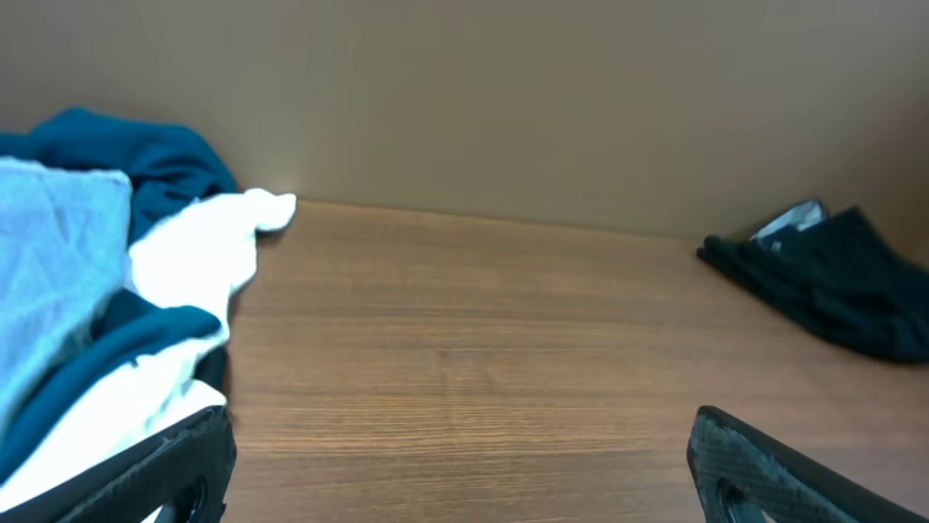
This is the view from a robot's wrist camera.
how much do we shift the wrist sideways to center the fingers on the white garment at [192, 259]
left: 9.3in
Would the white garment at [192, 259] remain out ahead of the end effector after it moves 6in forward? True or false?
true
